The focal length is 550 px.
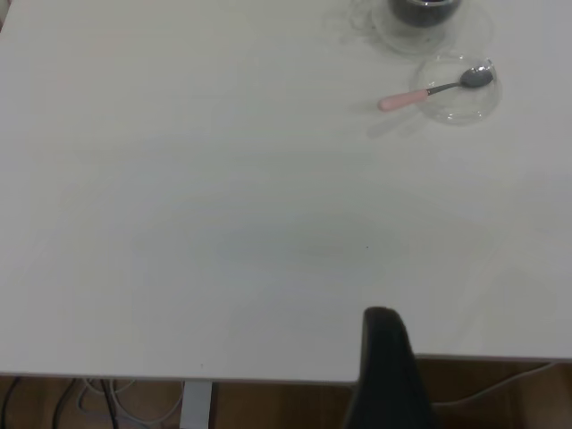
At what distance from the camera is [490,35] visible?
598 millimetres

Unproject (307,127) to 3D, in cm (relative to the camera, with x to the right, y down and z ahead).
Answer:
(1.5, -9.6, 55.9)

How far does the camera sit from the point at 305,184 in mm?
532

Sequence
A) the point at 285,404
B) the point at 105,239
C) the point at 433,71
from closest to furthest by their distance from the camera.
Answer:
the point at 105,239 < the point at 433,71 < the point at 285,404

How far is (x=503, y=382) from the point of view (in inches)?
51.66

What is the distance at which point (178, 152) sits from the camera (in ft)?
1.809

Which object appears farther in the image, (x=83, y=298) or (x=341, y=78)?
(x=341, y=78)

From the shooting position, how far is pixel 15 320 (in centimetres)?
48.5

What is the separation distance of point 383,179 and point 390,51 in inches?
6.18

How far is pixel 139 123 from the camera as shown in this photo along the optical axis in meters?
0.567

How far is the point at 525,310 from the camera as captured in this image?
476 mm

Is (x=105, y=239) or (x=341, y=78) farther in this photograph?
(x=341, y=78)

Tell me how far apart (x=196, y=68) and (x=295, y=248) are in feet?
0.774

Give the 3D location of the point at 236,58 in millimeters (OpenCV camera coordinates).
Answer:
(-61, -177, 598)

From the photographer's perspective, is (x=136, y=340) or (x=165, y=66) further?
(x=165, y=66)

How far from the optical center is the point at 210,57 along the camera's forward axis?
1.967 ft

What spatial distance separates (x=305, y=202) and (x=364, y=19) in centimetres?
23.6

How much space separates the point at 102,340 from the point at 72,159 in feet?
0.620

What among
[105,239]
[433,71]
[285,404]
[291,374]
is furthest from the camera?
[285,404]

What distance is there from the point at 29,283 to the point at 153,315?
0.119 metres

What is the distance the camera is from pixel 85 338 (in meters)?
0.477

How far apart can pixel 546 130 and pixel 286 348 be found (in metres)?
0.334

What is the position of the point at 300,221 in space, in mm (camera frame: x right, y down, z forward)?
(8, 0, 517)
